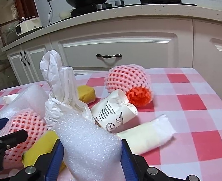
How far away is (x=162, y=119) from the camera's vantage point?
0.635 feet

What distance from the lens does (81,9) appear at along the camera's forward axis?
31.46 inches

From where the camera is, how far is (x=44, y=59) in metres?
0.180

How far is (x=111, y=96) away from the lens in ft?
0.707

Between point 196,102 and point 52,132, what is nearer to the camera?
point 52,132

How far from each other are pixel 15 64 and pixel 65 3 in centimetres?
77.6

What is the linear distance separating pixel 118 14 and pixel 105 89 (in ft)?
1.064

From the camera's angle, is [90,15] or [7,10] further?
[7,10]

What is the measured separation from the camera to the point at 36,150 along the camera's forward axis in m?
0.140

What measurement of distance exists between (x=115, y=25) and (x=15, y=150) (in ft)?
1.808

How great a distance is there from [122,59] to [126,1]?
67.5cm

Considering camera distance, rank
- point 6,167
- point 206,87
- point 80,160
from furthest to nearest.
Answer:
1. point 206,87
2. point 6,167
3. point 80,160

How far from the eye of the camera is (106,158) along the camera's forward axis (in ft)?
0.352

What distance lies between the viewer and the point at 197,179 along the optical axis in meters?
0.064

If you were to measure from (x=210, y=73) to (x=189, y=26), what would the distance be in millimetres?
189

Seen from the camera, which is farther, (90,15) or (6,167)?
(90,15)

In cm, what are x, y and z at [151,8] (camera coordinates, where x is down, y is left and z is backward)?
(-28.4, -14.9, -42.3)

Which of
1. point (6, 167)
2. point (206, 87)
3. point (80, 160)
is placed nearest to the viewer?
point (80, 160)

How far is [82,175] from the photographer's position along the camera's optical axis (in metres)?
0.109

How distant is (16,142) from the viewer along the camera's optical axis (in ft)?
0.468

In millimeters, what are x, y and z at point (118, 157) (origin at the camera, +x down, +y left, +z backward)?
(58, -8, -114)

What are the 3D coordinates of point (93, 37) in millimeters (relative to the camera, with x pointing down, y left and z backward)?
(-245, 73, -631)

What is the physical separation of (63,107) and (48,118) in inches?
1.13
